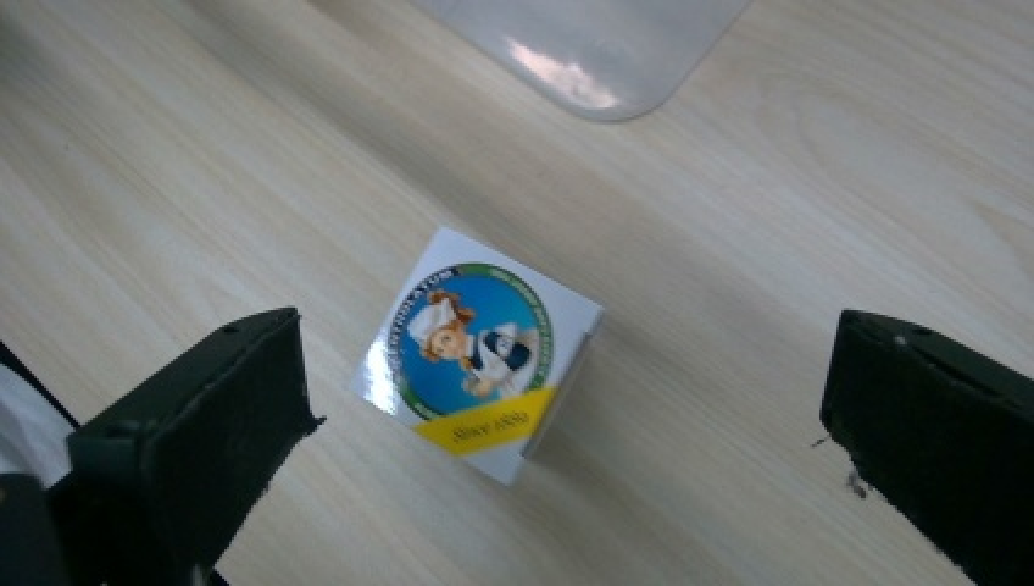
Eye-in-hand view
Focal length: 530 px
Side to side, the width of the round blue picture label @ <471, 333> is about 37 mm.
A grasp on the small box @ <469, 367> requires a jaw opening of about 43 mm.
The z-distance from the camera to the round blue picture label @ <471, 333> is 121 mm.
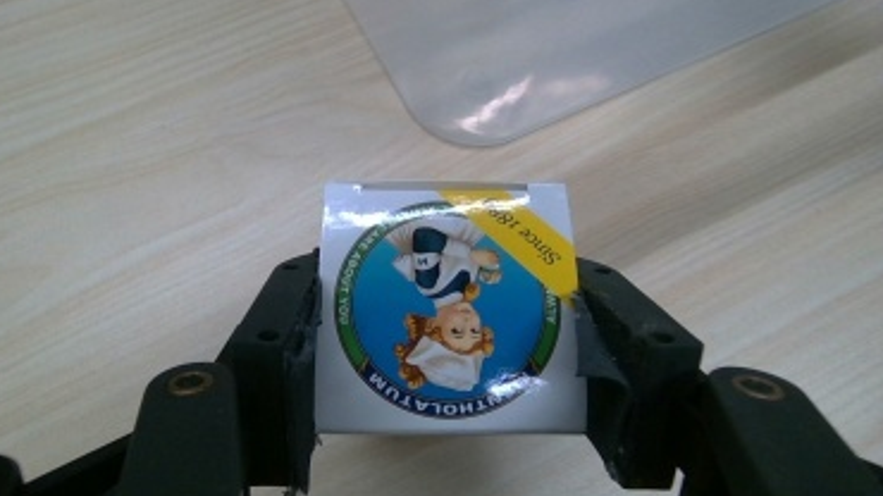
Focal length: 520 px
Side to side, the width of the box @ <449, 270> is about 38 mm.
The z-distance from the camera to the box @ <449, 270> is 79 mm.
